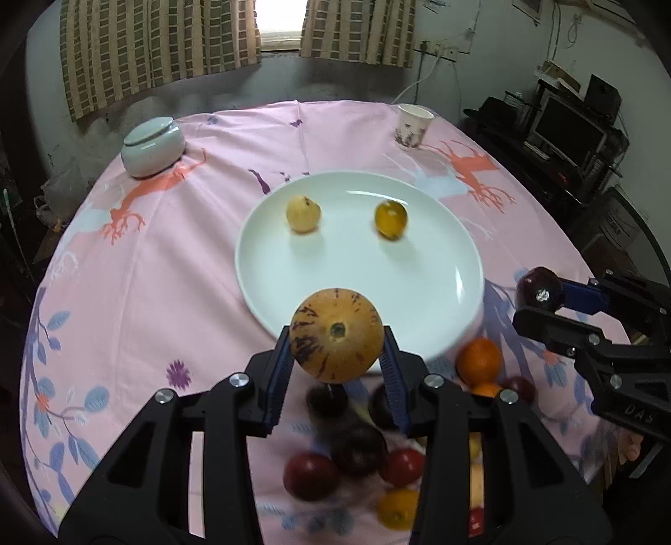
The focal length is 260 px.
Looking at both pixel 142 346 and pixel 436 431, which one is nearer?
pixel 436 431

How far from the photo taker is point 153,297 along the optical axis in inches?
8.88

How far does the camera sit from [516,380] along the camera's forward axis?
172mm

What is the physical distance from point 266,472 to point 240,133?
550 millimetres

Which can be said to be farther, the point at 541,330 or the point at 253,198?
the point at 253,198

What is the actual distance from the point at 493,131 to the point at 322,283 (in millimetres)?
1222

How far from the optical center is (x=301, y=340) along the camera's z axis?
100 millimetres

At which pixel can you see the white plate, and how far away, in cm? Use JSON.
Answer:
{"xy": [360, 268], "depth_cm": 26.6}

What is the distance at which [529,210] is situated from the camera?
36.3cm

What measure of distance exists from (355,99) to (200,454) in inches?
50.02

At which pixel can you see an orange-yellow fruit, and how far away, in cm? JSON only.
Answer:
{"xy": [391, 218], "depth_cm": 27.4}

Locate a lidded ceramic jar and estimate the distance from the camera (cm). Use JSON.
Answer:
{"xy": [153, 146], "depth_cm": 33.6}

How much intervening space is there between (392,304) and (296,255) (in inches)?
4.36

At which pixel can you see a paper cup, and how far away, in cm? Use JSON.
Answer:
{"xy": [413, 125], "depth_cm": 41.1}

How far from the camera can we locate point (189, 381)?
18.3cm

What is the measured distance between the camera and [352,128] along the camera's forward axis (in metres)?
0.49

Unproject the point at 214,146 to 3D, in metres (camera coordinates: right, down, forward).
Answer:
(-0.233, -0.231, 0.420)

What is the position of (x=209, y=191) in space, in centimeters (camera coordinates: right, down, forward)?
(-18.5, -10.9, 33.6)

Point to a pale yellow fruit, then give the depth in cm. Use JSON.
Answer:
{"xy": [302, 214], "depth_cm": 26.5}

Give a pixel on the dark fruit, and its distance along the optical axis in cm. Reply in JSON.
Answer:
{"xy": [538, 289], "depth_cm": 10.7}

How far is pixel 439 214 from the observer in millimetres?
302

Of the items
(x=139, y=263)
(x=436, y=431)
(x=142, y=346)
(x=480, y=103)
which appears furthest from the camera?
(x=480, y=103)

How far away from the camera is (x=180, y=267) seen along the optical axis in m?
0.25
